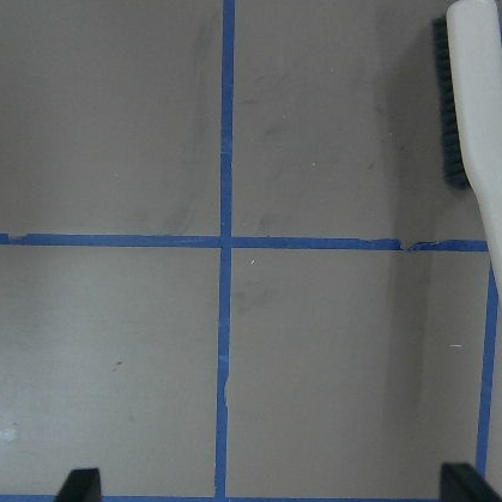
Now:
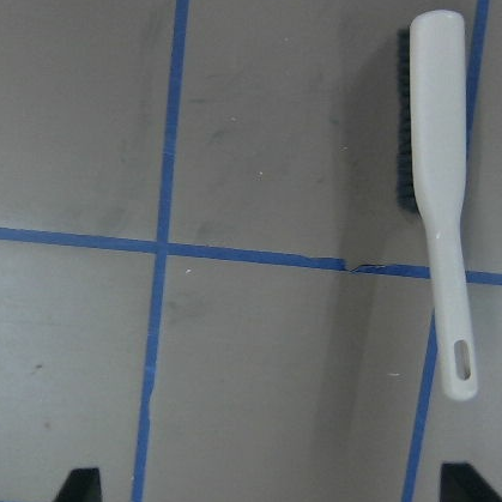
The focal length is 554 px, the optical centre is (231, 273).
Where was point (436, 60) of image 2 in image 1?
[475, 42]
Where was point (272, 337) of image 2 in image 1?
[336, 318]
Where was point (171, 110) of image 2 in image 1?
[226, 113]
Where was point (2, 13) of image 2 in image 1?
[66, 38]
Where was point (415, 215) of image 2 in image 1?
[463, 191]
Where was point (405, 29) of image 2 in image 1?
[440, 18]
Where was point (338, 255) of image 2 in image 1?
[393, 236]
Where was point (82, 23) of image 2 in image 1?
[139, 41]
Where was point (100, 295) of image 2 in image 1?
[171, 291]
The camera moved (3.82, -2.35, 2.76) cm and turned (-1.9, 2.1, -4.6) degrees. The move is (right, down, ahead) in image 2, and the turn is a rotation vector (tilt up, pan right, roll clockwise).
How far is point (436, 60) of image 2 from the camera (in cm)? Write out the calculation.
In image 1: (475, 42)
Lens distortion: small
Corrected for the turn = (475, 42) rotated by (1.9, -2.1, 4.6) degrees = (473, 44)
Parallax in x = 473 - 436 = 37 px
Pixels from centre = 473 - 231 = 242 px
Depth = (focal length * move right - pixels from centre * move ahead) / parallax = (554 * 3.82 - 242 * 2.76) / 37 = (2116.28 - 667.92) / 37 = 1448.36 / 37 = 39.1 cm
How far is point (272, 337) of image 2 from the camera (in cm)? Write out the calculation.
In image 1: (336, 318)
Lens distortion: small
Corrected for the turn = (336, 318) rotated by (1.9, -2.1, 4.6) degrees = (312, 307)
Parallax in x = 312 - 272 = 40 px
Pixels from centre = 312 - 231 = 81 px
Depth = (focal length * move right - pixels from centre * move ahead) / parallax = (554 * 3.82 - 81 * 2.76) / 40 = (2116.28 - 223.56) / 40 = 1892.72 / 40 = 47.3 cm
